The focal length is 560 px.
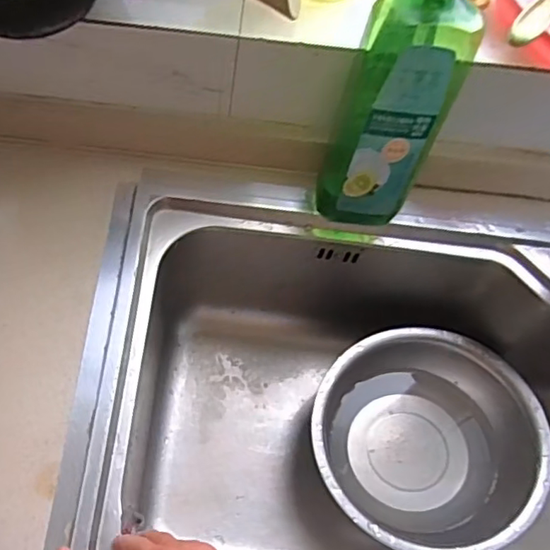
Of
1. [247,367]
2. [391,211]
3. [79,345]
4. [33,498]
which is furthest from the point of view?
[247,367]

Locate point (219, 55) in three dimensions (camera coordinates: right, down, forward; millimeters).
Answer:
(-62, -204, 615)

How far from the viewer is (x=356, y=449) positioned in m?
0.718

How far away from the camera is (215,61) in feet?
2.022

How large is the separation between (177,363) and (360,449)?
269 mm

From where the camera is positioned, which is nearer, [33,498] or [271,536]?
[33,498]

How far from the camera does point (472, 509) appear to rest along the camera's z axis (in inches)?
26.91

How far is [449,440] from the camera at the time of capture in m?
0.736

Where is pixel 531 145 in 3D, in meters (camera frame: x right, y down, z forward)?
(0.262, -0.121, 0.699)

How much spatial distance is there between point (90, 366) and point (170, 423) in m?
0.204

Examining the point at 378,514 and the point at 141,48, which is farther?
the point at 378,514

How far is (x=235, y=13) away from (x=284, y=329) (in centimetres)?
38.8

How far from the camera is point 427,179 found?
2.487ft

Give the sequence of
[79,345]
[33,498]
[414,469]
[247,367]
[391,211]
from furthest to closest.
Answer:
[247,367] > [414,469] > [391,211] > [79,345] > [33,498]

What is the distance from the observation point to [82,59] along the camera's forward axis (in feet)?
2.002

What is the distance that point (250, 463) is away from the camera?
0.712 m

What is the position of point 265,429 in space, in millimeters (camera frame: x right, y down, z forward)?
(-13, 212, 738)

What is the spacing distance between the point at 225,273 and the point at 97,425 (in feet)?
1.047

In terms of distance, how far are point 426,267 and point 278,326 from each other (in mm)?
204

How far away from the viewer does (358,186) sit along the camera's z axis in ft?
2.026

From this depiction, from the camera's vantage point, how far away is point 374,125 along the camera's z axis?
57.6 centimetres

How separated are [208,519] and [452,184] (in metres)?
0.501

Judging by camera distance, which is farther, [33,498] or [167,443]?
[167,443]
